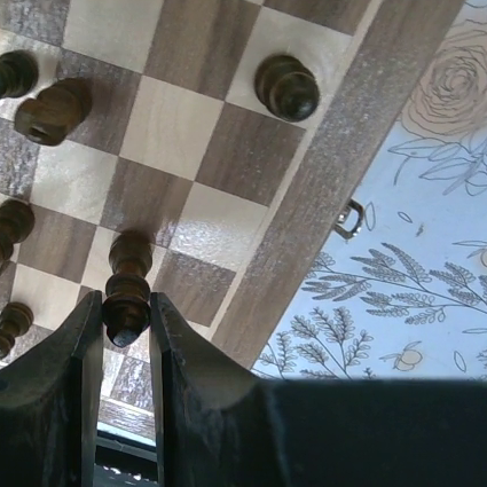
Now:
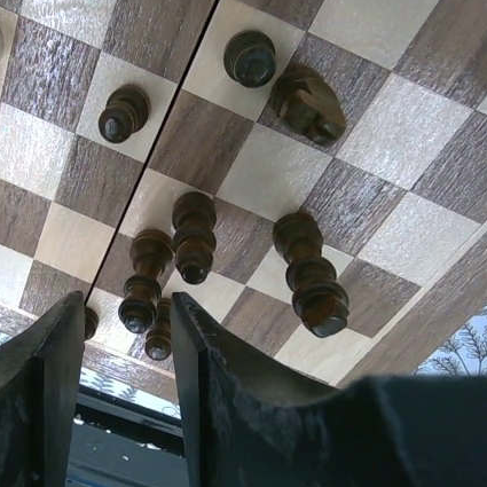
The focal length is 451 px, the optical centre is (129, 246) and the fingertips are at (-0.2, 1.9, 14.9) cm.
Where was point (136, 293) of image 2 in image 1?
out of view
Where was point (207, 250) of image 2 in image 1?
out of view
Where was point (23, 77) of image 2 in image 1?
out of view
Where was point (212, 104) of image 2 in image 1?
[3, 120]
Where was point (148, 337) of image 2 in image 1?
out of view
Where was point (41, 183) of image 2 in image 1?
out of view
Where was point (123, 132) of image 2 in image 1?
out of view
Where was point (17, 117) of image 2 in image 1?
out of view
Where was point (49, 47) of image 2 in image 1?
out of view
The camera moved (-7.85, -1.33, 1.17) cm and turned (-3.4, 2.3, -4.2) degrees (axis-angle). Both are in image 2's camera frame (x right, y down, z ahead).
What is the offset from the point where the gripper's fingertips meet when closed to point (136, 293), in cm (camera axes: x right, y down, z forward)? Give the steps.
Match in image 1: out of view, so can't triangulate
Depth by eye ~ 14.8 cm
Right of the camera = (x - centre x) * depth / focal length = (136 - 129) * 14.8 / 451 = 0.2 cm
Down from the camera = (y - centre y) * depth / focal length = (293 - 246) * 14.8 / 451 = 1.5 cm
Offset = (right, down, depth) - fingertips = (0.2, 1.5, 14.8) - (-0.2, 1.9, 14.9) = (0.4, -0.4, -0.1) cm
Is that point where the fingertips would close? yes
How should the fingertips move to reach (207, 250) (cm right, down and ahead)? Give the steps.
Match in image 1: out of view, so can't triangulate
Depth by eye ~ 14.3 cm
Right of the camera = (x - centre x) * depth / focal length = (207 - 129) * 14.3 / 451 = 2.5 cm
Down from the camera = (y - centre y) * depth / focal length = (250 - 246) * 14.3 / 451 = 0.1 cm
Offset = (right, down, depth) - fingertips = (2.5, 0.1, 14.3) - (-0.2, 1.9, 14.9) = (2.7, -1.8, -0.6) cm
Is that point where the fingertips would close? maybe
